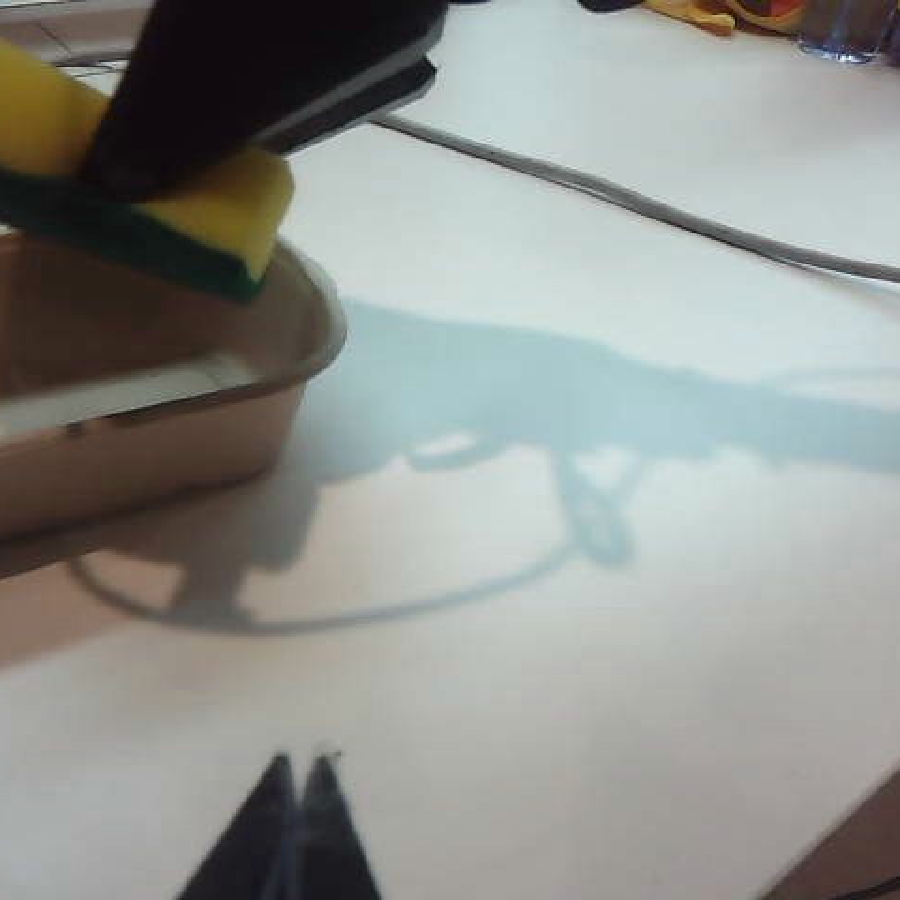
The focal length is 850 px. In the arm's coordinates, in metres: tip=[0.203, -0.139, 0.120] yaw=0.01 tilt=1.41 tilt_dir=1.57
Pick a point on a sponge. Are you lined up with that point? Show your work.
Sponge: at (25, 122)
Where the gripper would land if lowered straight down: below the picture
Error right in the picture ≈ -0.067 m
Error up in the picture ≈ 0.123 m
Picture right, in the arm's axes = (cos(yaw), sin(yaw)) = (cos(0.01), sin(0.01)) = (1.000, 0.010)
Picture up, in the arm's axes = (-sin(yaw), cos(yaw)) = (-0.010, 1.000)
Move = error right × picture right + error up × picture up = -0.067 × (1.000, 0.010) + 0.123 × (-0.010, 1.000) = (-0.068, 0.122) m
New position = tip + move = (0.203, -0.139) + (-0.068, 0.122) = (0.135, -0.017) m
Distance to move = √((-0.068)² + 0.122²) = 0.140 m
Lined up (within 0.02 m)? 0.140 ≥ 0.02, so no
